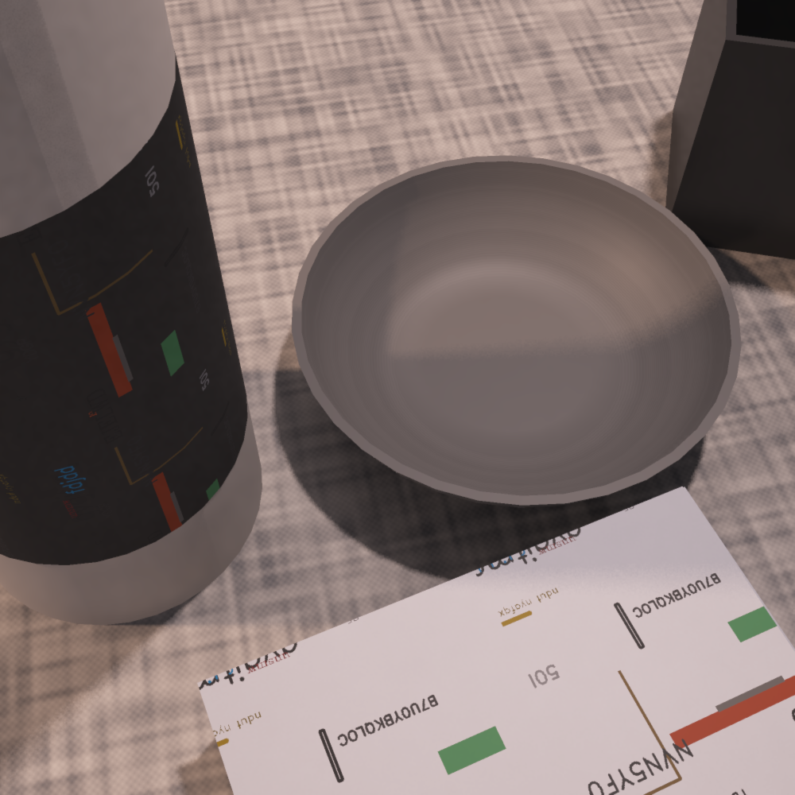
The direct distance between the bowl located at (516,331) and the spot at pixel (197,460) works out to 5.4 in.
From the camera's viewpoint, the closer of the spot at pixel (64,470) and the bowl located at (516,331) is the spot at pixel (64,470).
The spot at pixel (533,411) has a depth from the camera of 13.1 in.
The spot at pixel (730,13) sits 12.4 in from the camera.
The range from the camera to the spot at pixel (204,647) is 11.4 in.
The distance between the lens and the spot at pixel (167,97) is 7.4 in.
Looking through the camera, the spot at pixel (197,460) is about 10.0 in away.
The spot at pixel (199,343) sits 9.1 in from the camera.
